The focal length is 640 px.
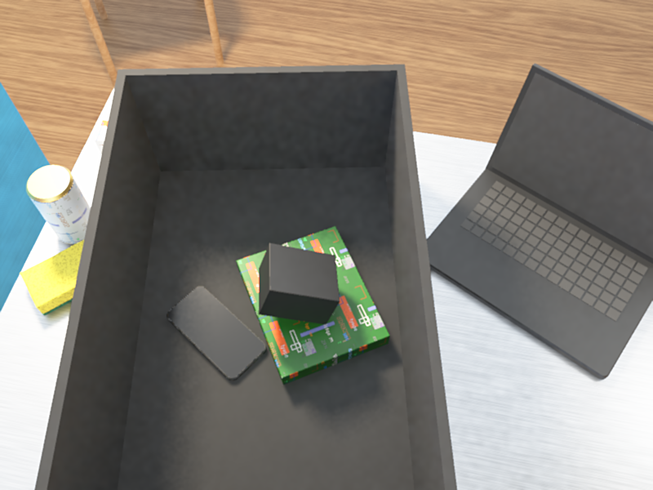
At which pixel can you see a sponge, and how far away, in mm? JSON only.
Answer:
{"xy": [54, 279], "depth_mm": 933}

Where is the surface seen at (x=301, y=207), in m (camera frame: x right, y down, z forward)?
(-0.040, -0.060, 1.028)

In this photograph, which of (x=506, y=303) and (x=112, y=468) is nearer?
(x=112, y=468)

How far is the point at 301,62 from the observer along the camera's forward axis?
2357mm

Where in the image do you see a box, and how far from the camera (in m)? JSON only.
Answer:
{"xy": [298, 284], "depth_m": 0.830}

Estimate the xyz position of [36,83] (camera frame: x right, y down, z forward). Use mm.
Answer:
(-1050, -584, 2303)

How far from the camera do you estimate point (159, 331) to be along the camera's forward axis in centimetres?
91.8

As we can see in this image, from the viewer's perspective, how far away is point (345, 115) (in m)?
0.960

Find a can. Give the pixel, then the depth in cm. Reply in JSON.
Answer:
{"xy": [59, 202], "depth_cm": 90.3}

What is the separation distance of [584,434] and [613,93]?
1774 mm

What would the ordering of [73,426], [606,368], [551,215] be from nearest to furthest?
[73,426], [606,368], [551,215]

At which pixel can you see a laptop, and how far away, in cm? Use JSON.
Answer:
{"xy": [559, 223], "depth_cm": 100.1}

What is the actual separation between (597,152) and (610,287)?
0.200 meters

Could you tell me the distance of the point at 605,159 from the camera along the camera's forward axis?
0.925m

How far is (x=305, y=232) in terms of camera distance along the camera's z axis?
1.004 metres

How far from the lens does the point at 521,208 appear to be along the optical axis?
1.015 m

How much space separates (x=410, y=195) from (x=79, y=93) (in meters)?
1.858

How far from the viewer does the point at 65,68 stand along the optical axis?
7.686ft

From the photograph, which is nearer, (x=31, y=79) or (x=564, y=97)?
(x=564, y=97)

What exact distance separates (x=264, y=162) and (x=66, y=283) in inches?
14.18

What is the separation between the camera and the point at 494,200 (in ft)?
3.361
